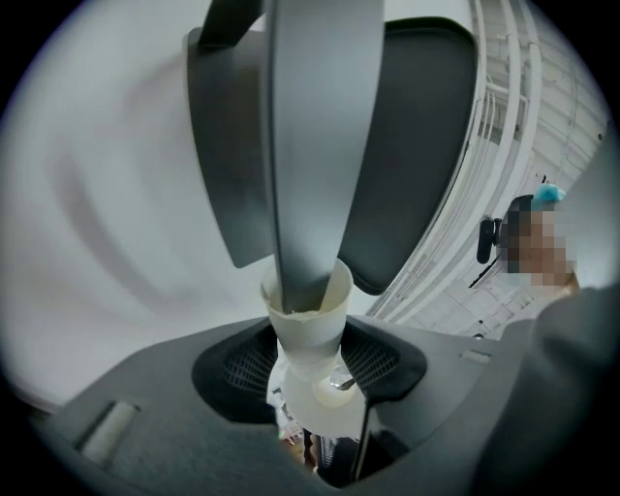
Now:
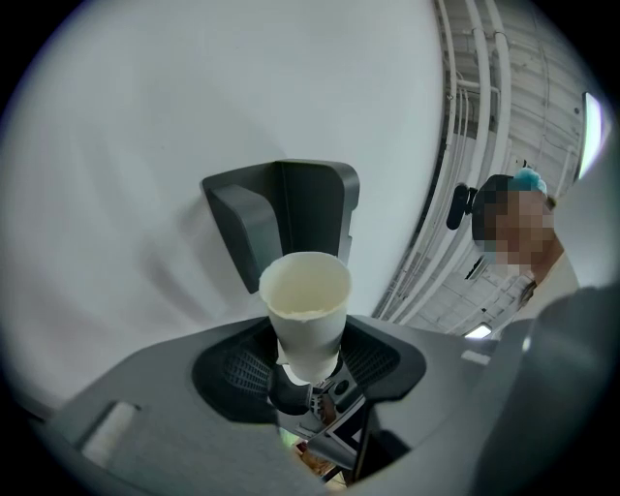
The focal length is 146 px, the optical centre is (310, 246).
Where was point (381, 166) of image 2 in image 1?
hidden
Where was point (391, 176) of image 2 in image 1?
hidden
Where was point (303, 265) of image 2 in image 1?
moved
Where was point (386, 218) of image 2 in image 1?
hidden
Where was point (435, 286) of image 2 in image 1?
[437, 291]
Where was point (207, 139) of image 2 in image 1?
out of view
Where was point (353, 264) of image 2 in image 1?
hidden
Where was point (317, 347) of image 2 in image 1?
on the gripper
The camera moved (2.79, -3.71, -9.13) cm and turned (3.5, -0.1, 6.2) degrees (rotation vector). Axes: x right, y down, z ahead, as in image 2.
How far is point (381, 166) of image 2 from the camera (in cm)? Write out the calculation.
In image 1: hidden, so can't triangulate
Depth by eye ≈ 32.3 cm
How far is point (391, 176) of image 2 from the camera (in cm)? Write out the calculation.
In image 1: hidden, so can't triangulate
Depth by eye ≈ 39.6 cm
